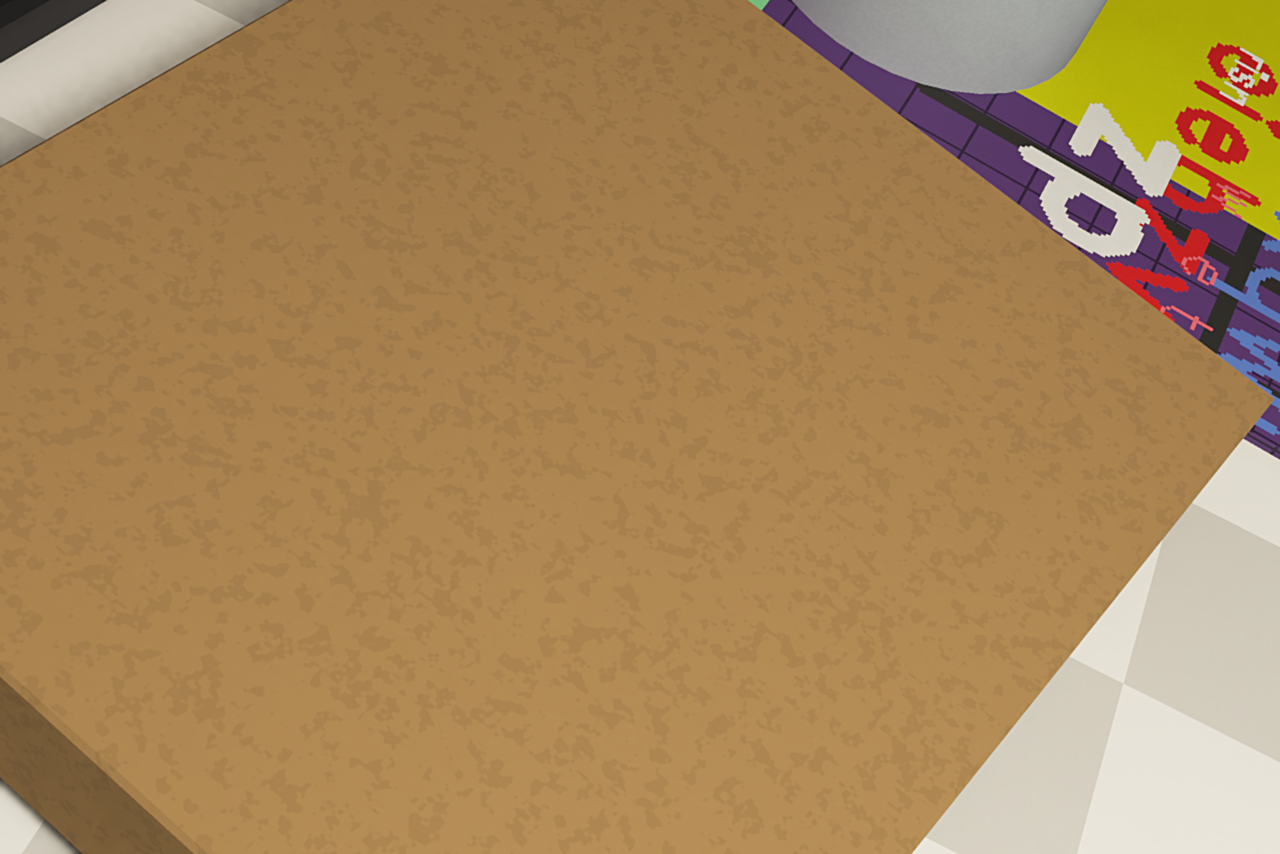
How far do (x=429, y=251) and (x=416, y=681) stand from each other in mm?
73

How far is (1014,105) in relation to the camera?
1.395 ft

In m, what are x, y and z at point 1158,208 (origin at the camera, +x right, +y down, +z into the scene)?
(0.098, -0.041, 0.419)

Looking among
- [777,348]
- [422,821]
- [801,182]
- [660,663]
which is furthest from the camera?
[801,182]

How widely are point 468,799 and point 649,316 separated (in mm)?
88

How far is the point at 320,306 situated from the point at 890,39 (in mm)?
148

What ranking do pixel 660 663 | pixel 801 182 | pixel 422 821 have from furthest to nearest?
1. pixel 801 182
2. pixel 660 663
3. pixel 422 821

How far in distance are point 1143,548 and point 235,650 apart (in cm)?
13.8

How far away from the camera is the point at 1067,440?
341 mm

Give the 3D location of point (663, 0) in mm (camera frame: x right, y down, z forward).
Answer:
(4, -72, 376)

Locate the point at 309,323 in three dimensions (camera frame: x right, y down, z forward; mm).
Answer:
(-46, -15, 311)

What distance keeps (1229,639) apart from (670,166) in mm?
119

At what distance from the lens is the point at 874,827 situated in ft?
0.944

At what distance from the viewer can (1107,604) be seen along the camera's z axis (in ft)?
1.061

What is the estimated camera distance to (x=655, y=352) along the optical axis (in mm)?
327

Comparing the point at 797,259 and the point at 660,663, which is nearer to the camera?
the point at 660,663

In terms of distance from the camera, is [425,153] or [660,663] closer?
[660,663]

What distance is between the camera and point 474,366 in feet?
1.033

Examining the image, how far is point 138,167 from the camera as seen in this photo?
12.56 inches

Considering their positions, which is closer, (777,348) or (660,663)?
(660,663)

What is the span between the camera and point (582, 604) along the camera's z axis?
0.295m

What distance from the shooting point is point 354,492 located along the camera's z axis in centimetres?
29.6

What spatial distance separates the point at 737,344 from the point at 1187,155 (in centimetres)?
14.1
